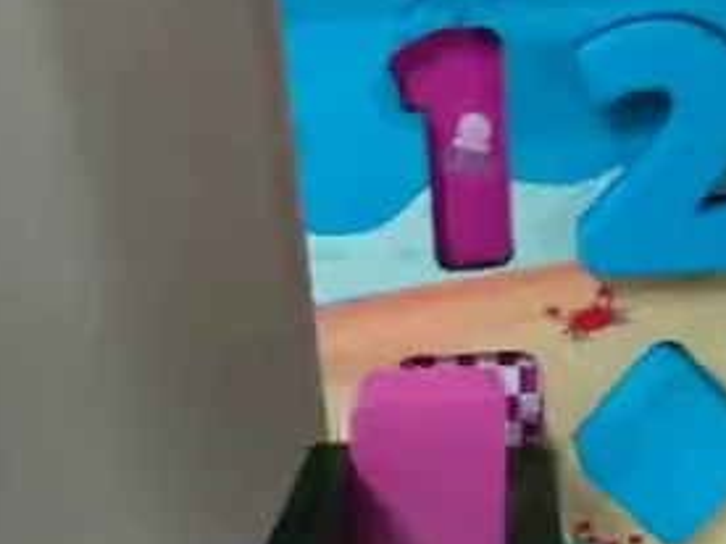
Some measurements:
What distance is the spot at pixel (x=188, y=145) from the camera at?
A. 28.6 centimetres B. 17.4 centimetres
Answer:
B
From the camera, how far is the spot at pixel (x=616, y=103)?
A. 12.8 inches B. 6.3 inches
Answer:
B
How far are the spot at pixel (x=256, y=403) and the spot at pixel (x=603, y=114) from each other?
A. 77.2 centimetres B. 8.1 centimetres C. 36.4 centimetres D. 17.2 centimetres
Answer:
B
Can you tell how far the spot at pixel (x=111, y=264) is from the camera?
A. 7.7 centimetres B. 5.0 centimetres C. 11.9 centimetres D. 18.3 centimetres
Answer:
D
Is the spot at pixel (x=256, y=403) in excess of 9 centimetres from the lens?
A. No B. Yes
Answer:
B
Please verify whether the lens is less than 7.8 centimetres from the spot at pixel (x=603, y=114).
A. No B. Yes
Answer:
A
